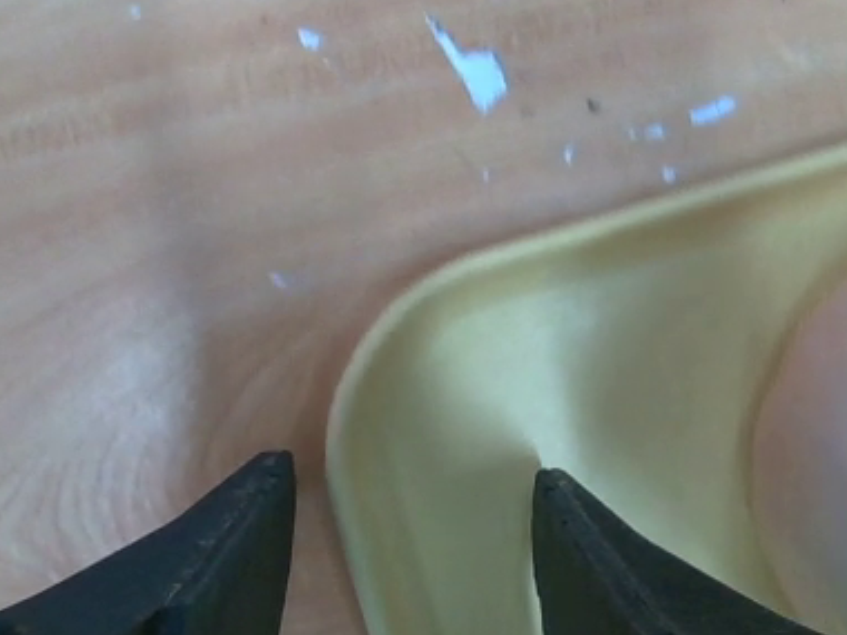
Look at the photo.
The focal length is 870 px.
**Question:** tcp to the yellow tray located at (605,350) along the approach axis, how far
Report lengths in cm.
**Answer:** 2.0

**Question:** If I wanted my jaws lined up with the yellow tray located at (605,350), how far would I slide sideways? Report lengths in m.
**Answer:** right by 0.034

